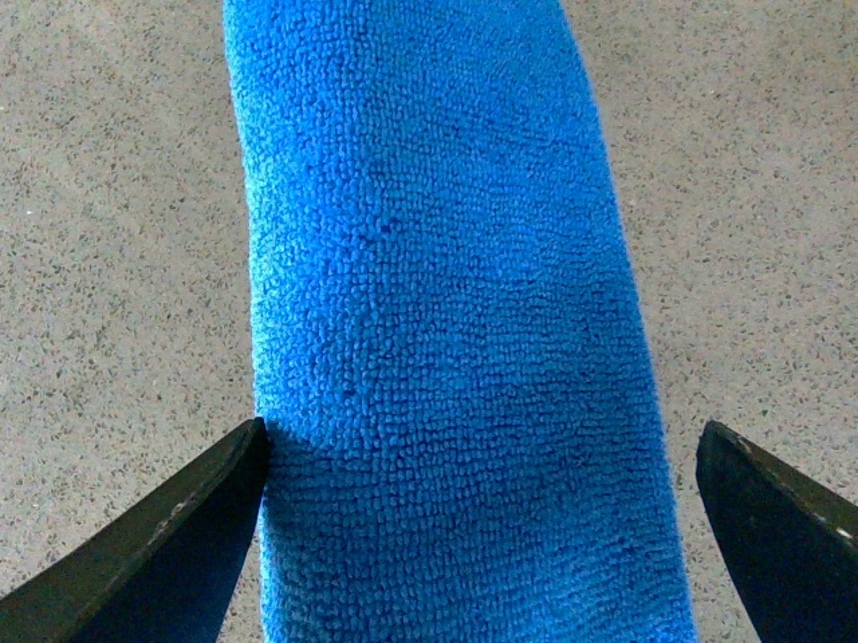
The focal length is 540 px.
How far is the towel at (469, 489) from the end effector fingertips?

About 0.4 inches.

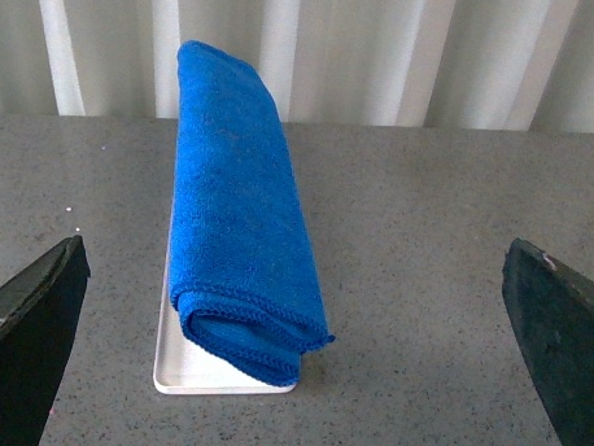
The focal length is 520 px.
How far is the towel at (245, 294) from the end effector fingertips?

About 6.9 inches.

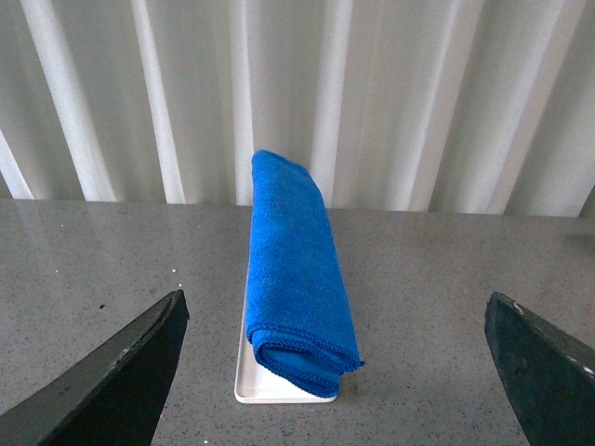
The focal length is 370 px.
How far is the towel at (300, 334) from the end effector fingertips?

About 6.9 inches.

